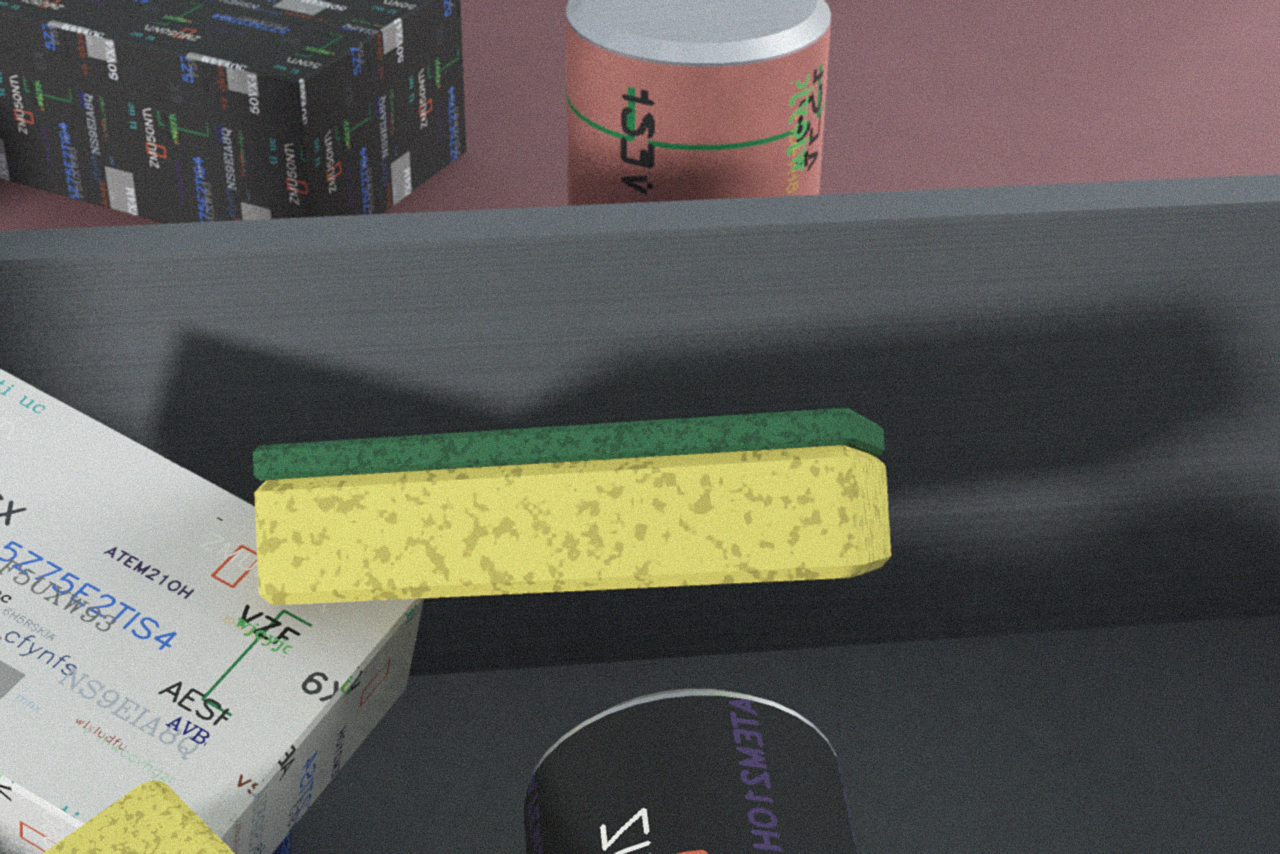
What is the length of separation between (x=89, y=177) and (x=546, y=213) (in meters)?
0.31

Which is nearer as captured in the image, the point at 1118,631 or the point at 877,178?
the point at 1118,631

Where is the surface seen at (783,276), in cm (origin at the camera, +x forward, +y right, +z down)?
(42.9, 3.1, -3.2)

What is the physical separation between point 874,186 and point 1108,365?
0.864 ft

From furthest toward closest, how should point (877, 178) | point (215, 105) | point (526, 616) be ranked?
point (877, 178) > point (215, 105) > point (526, 616)

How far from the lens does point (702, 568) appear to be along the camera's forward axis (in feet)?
1.07

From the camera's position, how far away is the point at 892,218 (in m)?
0.42

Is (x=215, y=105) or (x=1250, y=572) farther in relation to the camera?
(x=215, y=105)

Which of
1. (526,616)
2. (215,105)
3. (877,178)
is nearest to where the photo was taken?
(526,616)

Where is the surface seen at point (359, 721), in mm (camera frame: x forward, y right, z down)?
(357, -50, 53)

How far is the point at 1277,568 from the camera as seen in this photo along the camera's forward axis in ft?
1.61

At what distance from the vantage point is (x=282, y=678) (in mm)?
338

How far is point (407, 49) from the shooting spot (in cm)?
66.8

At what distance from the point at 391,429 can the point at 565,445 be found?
0.11 meters

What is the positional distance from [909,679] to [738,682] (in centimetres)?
4.1

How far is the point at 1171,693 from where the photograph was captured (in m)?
0.47

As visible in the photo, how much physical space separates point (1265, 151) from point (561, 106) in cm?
26.1

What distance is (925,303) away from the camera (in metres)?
0.44

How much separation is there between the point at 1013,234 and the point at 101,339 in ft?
0.64

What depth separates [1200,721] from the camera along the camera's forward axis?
1.532 feet

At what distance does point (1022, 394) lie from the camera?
0.45 meters

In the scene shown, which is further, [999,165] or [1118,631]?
[999,165]

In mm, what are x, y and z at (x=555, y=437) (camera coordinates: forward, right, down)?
(332, -14, 2)
